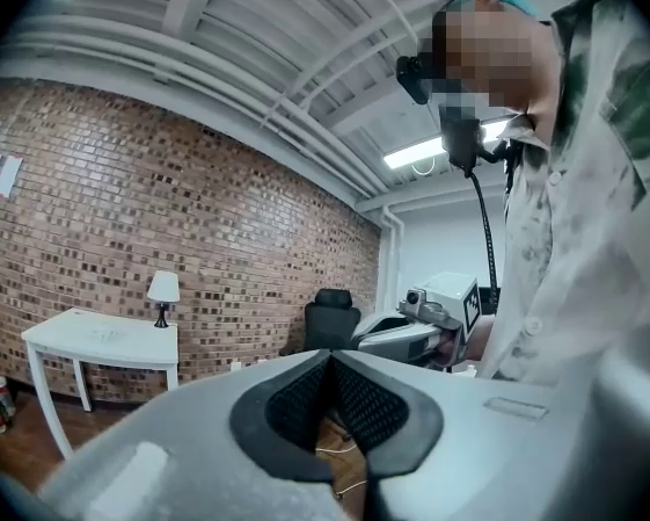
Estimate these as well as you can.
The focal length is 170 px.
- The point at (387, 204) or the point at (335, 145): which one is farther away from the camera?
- The point at (387, 204)
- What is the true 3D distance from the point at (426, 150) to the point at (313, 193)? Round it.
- 1.2 metres
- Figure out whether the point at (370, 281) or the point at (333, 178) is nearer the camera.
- The point at (333, 178)
